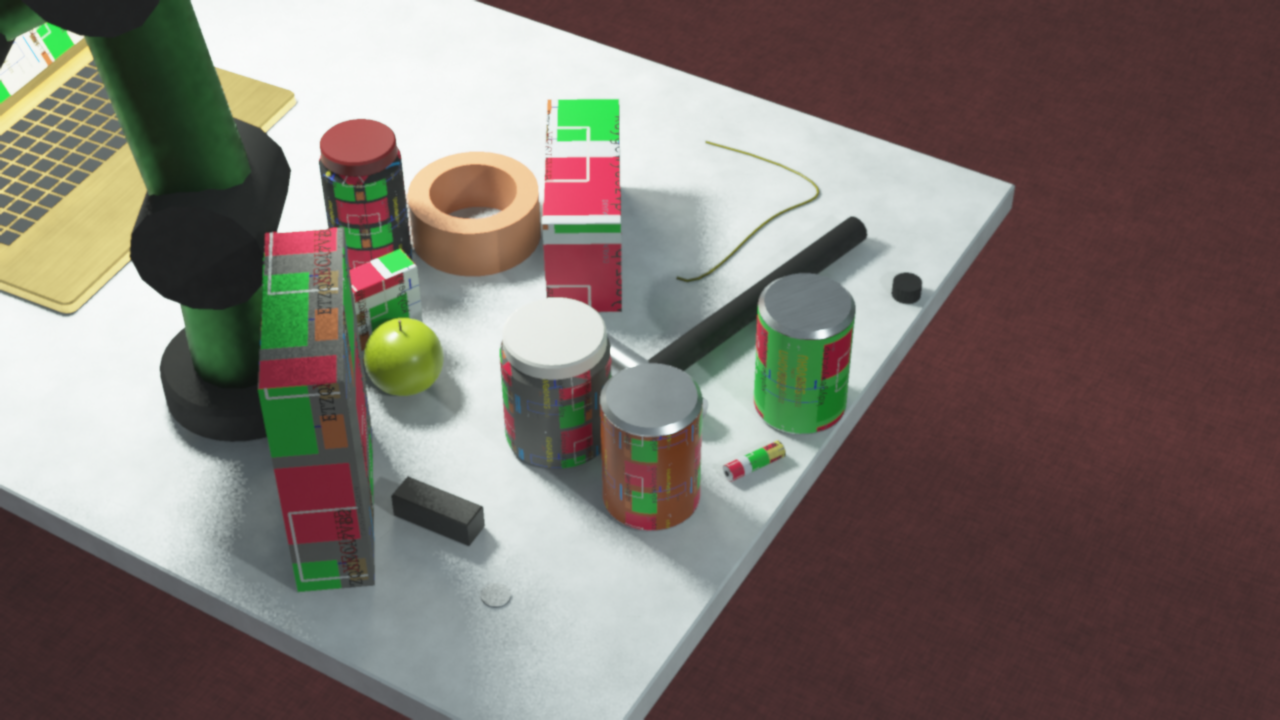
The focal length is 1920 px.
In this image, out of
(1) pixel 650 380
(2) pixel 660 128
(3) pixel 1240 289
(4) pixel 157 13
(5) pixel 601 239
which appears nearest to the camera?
(4) pixel 157 13

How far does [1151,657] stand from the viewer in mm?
2402

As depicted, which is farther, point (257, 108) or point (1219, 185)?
point (1219, 185)

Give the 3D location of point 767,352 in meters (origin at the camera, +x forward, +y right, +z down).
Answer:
(1.463, 0.097, -0.006)

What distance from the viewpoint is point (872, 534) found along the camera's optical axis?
100.40 inches

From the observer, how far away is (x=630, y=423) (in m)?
1.364

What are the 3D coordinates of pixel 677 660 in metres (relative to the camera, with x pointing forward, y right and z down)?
(1.367, 0.027, 0.214)

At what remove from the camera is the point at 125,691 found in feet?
7.769

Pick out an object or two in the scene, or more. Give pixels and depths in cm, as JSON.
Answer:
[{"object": "box", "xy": [317, 408], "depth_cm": 126.9}, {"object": "cap", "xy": [906, 288], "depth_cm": 161.2}]

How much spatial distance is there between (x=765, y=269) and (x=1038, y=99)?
1.739 m

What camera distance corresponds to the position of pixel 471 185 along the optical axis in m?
1.698

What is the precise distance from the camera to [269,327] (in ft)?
4.242

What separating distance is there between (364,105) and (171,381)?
42.6 centimetres

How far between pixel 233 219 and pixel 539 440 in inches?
11.12

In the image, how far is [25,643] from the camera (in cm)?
242.2

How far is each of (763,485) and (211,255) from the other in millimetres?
446

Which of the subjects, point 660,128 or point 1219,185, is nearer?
point 660,128

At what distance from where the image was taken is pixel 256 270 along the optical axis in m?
1.390
